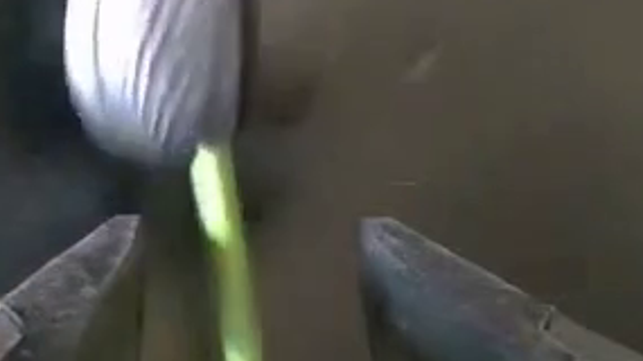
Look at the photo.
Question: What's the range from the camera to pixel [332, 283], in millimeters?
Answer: 137 mm.

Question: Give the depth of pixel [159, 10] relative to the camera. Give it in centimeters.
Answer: 9.0 cm.

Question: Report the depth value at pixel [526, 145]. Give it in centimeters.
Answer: 14.7 cm.

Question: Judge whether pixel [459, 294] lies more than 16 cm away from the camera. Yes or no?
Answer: No.

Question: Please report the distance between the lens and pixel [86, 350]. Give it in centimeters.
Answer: 6.7 cm.

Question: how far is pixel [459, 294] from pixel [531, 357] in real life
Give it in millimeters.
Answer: 14 mm.

